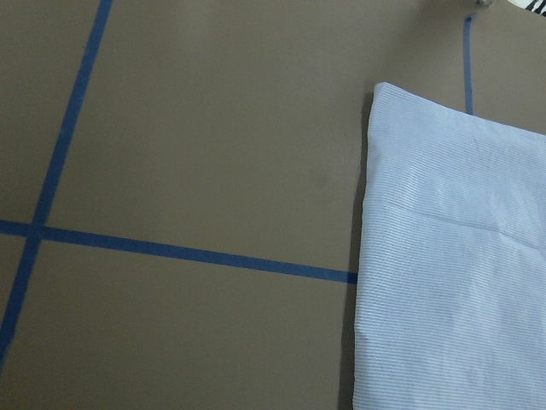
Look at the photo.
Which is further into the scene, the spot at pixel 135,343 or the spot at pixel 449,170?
spot at pixel 449,170
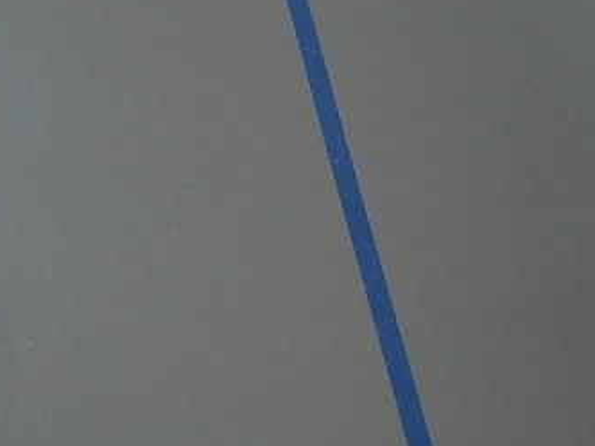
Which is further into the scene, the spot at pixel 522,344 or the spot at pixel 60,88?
spot at pixel 60,88
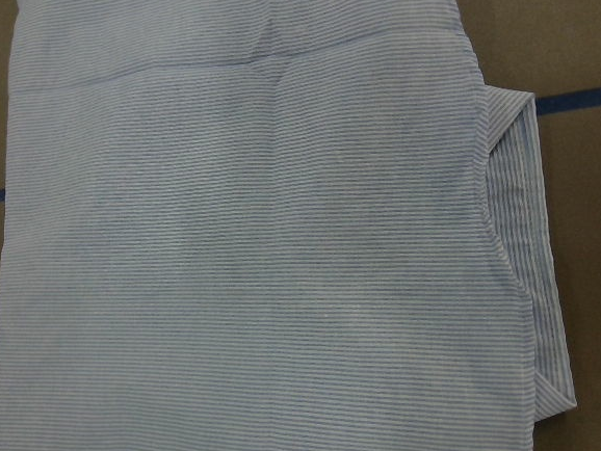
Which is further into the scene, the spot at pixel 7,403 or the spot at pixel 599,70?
spot at pixel 7,403
